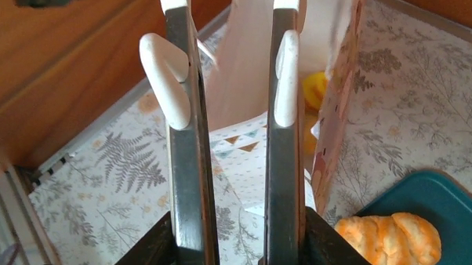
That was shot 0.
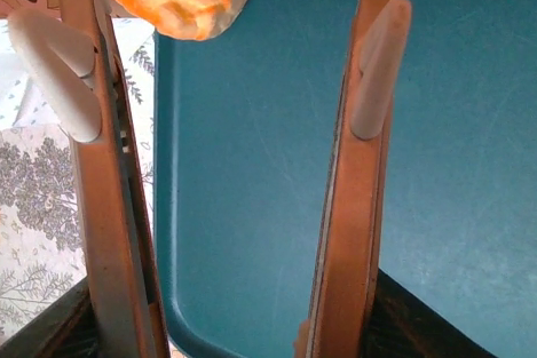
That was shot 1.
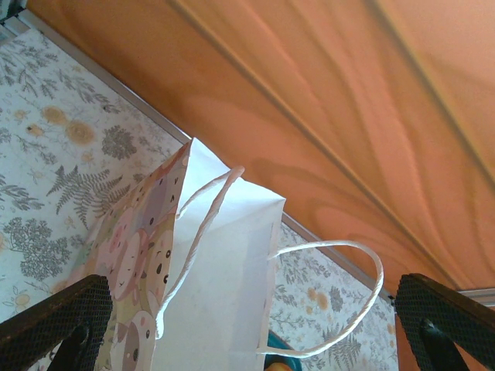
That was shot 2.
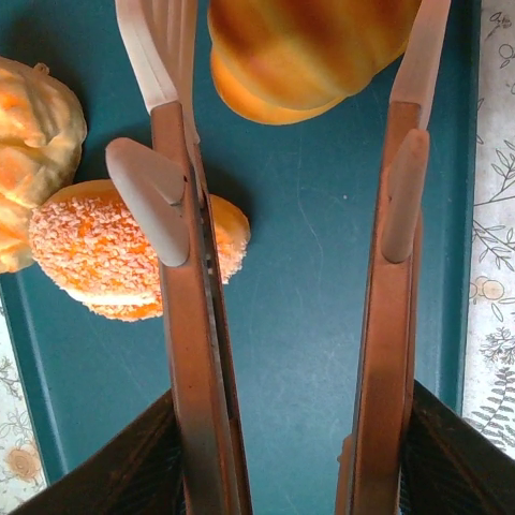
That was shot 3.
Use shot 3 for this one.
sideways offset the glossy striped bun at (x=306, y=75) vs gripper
right by 5 mm

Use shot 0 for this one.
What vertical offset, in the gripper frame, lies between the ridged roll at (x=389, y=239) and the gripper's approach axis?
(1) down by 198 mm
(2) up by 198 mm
1

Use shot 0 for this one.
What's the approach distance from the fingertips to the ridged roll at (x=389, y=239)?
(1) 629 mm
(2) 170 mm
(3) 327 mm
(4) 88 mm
2

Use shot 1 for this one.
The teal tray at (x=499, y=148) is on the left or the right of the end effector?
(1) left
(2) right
2

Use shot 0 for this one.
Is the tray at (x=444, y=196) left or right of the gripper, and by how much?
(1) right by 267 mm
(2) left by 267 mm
1

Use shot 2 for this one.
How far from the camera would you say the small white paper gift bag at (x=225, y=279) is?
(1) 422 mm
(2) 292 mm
2

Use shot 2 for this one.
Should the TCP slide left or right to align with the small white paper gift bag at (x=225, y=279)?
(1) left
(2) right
1

